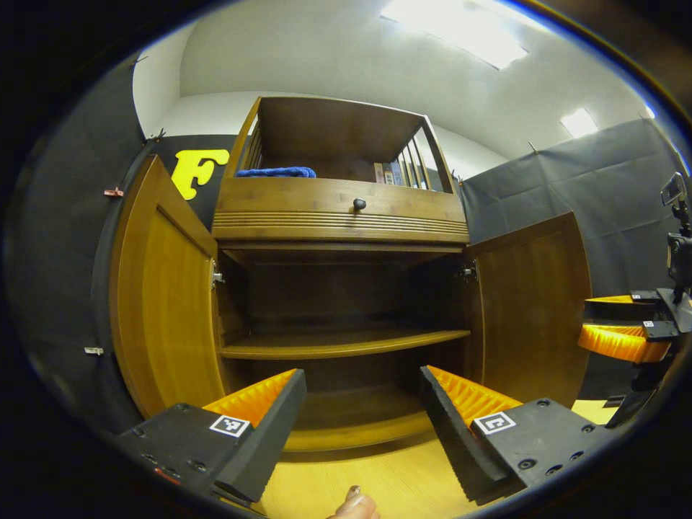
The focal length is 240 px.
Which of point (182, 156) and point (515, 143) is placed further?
point (515, 143)

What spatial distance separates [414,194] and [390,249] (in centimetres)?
17.0

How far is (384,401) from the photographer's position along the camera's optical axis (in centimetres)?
65.0

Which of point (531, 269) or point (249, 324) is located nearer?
point (531, 269)

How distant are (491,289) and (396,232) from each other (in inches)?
9.75

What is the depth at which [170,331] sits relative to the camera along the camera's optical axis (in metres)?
0.171

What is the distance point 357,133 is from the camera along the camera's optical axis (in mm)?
762

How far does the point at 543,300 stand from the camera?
11.35 inches

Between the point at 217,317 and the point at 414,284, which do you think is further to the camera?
the point at 414,284

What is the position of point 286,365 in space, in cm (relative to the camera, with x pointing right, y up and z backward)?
(-21.8, -42.7, -72.7)

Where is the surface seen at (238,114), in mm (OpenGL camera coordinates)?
(-692, 1038, -1064)

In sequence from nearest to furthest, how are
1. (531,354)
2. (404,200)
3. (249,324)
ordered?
1. (531,354)
2. (404,200)
3. (249,324)

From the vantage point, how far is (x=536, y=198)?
87.9 cm

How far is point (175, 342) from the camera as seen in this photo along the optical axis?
17.8cm

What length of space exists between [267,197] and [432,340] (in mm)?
475

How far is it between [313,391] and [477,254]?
0.758m

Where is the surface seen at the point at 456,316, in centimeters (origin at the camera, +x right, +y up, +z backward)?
(27.9, -16.5, -51.9)

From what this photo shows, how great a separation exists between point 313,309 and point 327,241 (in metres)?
0.391

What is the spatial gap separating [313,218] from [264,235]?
0.335 ft

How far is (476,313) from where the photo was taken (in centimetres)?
44.7

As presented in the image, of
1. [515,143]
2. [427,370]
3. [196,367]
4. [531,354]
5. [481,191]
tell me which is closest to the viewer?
[427,370]

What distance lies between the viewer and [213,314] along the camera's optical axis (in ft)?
1.112

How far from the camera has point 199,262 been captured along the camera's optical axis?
288mm
